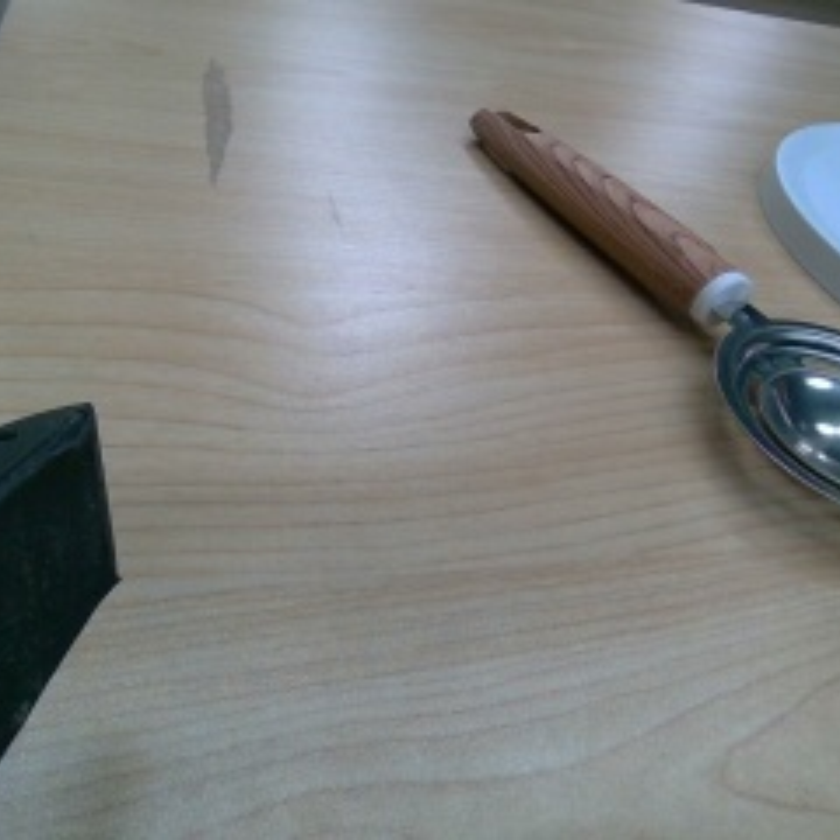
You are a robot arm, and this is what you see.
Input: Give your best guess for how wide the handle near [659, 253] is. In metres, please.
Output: 0.020 m
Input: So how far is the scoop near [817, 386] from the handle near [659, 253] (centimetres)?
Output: 5.6 cm
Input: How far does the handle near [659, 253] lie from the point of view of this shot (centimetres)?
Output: 21.6 cm
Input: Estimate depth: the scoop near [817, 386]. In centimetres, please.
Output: 19.1 cm
